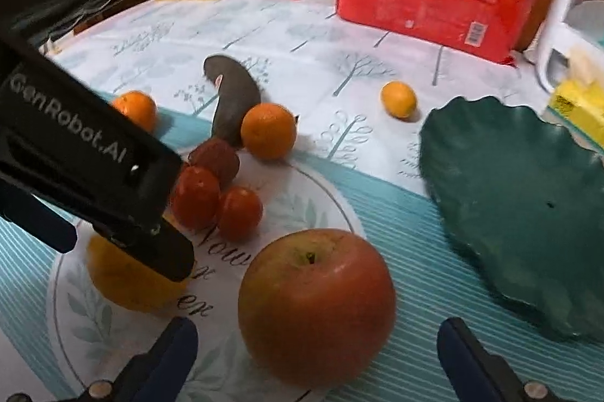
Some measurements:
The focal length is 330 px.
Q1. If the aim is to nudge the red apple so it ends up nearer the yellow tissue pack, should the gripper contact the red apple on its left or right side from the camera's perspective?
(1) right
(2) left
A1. (2)

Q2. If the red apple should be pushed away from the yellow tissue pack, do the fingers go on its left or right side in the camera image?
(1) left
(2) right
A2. (2)

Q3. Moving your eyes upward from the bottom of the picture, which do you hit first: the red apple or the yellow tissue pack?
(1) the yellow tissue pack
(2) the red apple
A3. (2)

